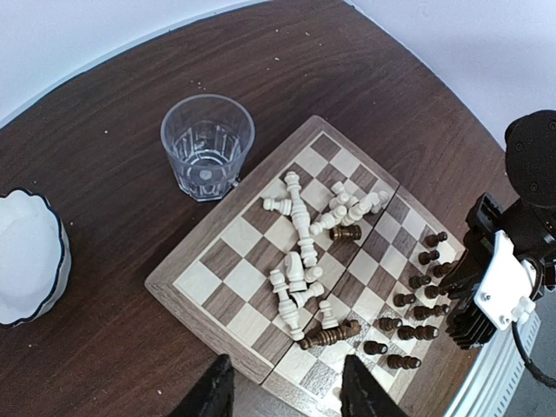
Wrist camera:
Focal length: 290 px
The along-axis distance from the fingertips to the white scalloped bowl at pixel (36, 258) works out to 12.8 cm.
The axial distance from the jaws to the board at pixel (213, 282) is 15.0 cm.
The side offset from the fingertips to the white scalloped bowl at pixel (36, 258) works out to 26.9 cm left.
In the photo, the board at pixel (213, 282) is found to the left of the gripper.
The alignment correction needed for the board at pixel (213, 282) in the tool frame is 7.0 cm left and 7.7 cm down.
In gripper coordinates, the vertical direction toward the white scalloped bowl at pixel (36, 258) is down.
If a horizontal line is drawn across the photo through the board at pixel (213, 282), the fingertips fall below it.
